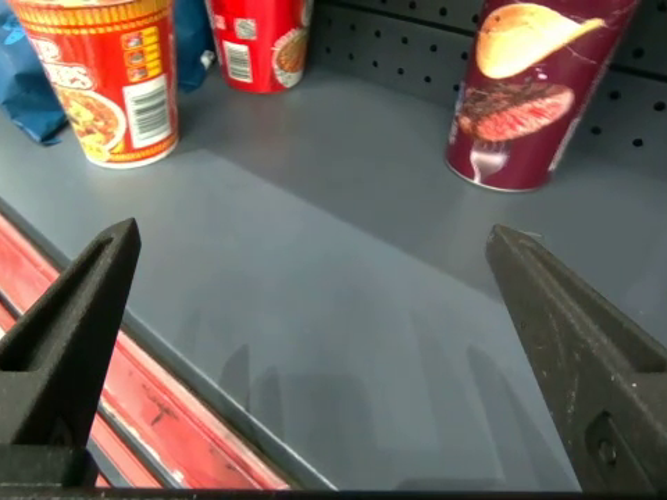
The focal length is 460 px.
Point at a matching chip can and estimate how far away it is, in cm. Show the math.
Position in the image: (528, 90)
Endpoints: (473, 50), (585, 106)
Size in pixels = √((585 - 473)² + (106 - 50)²) = 125 px
Physical size ≈ 6.7 cm
Distance = focal length × physical size / size in pixels = 460 × 6.7 / 125 = 24.7 cm
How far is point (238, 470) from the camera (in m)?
0.177
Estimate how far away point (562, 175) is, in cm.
29.5
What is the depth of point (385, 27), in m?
0.339
